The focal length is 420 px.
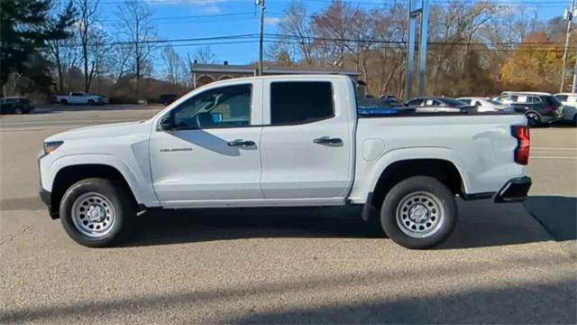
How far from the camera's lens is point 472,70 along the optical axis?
183 ft

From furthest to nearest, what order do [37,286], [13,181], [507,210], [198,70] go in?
1. [198,70]
2. [13,181]
3. [507,210]
4. [37,286]

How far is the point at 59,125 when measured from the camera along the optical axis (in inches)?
917

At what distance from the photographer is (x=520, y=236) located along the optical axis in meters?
4.99

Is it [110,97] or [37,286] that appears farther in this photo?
[110,97]

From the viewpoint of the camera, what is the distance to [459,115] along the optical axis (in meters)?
4.62

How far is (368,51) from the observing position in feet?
188

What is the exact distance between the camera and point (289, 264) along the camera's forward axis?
4.19 m

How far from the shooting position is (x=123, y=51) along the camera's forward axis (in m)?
63.0

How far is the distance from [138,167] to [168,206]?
1.78 feet

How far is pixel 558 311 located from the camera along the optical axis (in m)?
3.28

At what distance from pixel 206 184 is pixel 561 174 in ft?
25.9

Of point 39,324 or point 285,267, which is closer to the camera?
point 39,324

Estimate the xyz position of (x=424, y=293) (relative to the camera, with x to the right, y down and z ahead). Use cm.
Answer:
(116, 112, 355)

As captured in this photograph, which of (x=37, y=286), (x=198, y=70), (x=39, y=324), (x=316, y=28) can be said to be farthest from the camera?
(x=316, y=28)

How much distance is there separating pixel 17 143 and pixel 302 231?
44.5 ft

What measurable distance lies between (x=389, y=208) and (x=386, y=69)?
55.7 metres

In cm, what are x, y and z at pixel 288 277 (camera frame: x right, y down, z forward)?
(0, 107, 387)

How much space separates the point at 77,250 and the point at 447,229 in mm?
4061

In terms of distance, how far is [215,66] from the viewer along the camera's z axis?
5025 centimetres

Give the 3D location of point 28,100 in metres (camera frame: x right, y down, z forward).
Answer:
(-23.42, -5.56, 37.53)

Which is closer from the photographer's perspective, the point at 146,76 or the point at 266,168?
the point at 266,168

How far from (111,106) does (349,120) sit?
53201 millimetres
